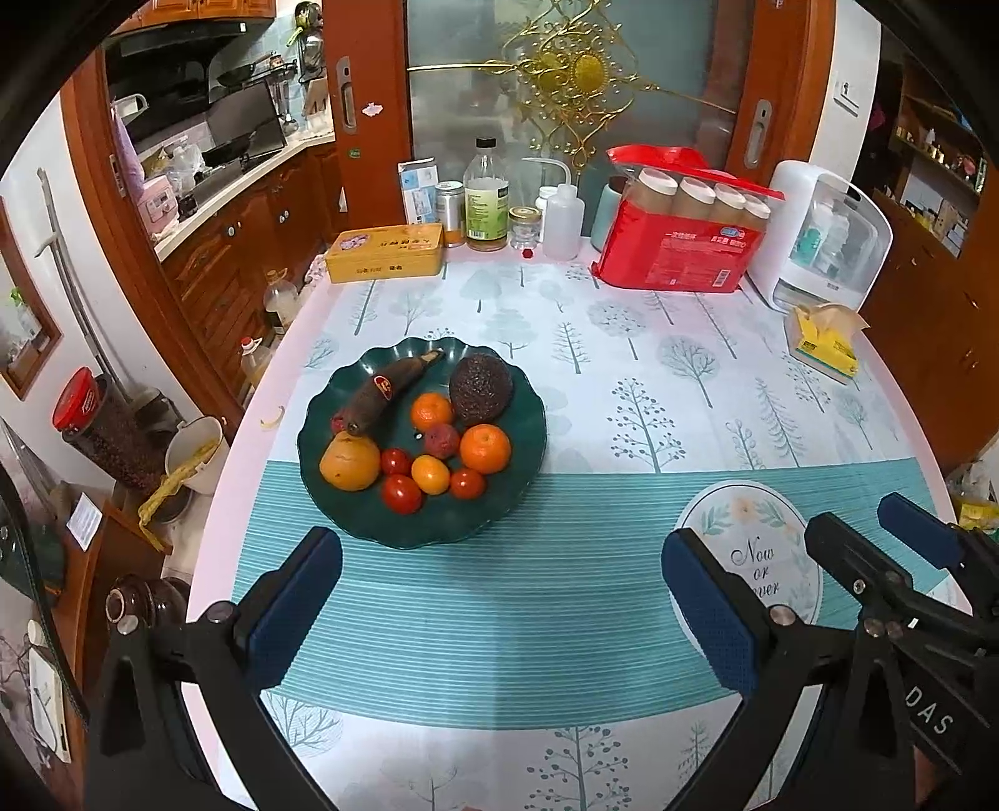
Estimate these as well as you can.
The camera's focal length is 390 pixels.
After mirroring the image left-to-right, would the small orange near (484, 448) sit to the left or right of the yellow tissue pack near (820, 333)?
right
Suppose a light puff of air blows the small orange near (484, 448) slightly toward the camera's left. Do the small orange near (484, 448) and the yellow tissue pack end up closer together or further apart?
further apart
